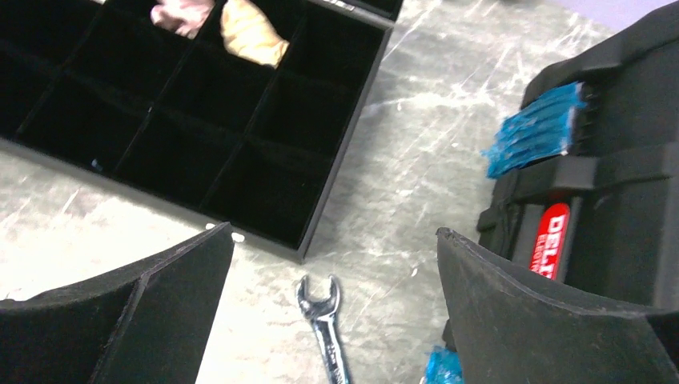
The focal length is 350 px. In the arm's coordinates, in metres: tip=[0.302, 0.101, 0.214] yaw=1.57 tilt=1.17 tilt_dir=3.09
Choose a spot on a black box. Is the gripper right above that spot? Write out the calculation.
Black box: pixel (210, 130)
Where the gripper would land: (318, 269)
Gap right in the picture: about -0.101 m
Gap up in the picture: about 0.117 m
Picture right, in the arm's axes = (cos(yaw), sin(yaw)) = (cos(1.57), sin(1.57)) = (0.001, 1.000)
Picture up, in the arm's axes = (-sin(yaw), cos(yaw)) = (-1.000, 0.001)
Move = gap right * picture right + gap up * picture up = -0.101 * (0.001, 1.000) + 0.117 * (-1.000, 0.001) = (-0.117, -0.101) m
New position = tip + move = (0.302, 0.101) + (-0.117, -0.101) = (0.185, 0.000) m
Length of the move = sqrt((-0.117)^2 + (-0.101)^2) = 0.155 m
Lined up (within 0.02 m)? 0.155 >= 0.02, so no
